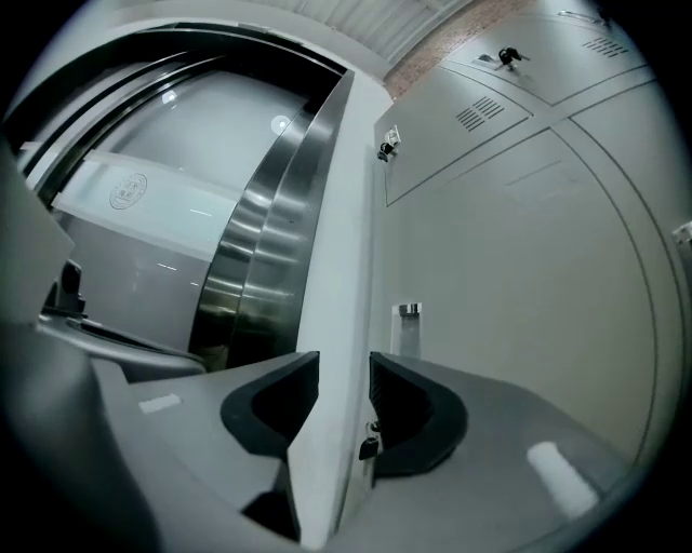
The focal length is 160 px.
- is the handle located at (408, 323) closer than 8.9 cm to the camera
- No
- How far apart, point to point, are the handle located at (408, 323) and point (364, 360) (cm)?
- About 9 cm
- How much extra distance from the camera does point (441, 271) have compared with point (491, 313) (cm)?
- About 5 cm
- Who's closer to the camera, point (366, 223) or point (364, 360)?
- Point (364, 360)
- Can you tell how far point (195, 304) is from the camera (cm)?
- About 29 cm
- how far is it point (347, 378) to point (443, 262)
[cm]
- About 20 cm
